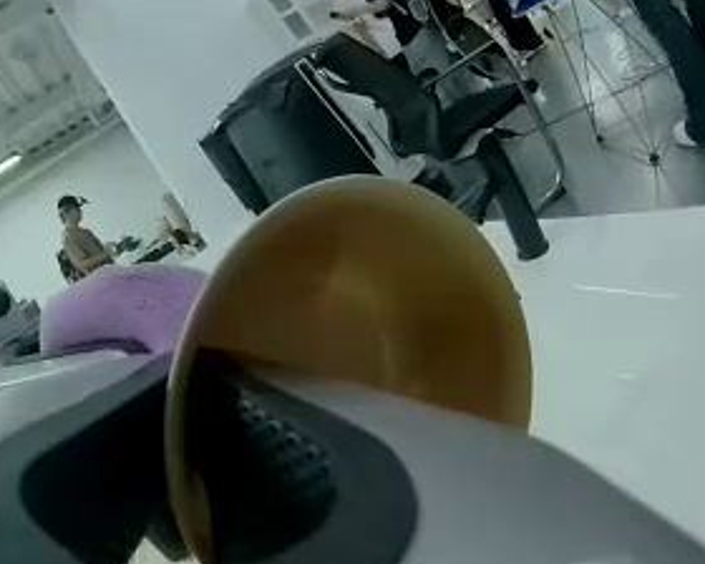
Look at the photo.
Question: How far into the scene is the bowl at pixel x=381, y=288, counting from the camera in m? Tell me briefly.
Answer: Close to 0.16 meters.

Question: what is distance between the bowl at pixel x=381, y=288 and pixel x=104, y=197
Give it in m. Tell me briefly.
Answer: roughly 4.74 meters

Question: How far back is pixel x=74, y=162 relative to pixel x=444, y=353, as seen by the camera in m? Tell me briefly.
Answer: About 3.38 meters further away.

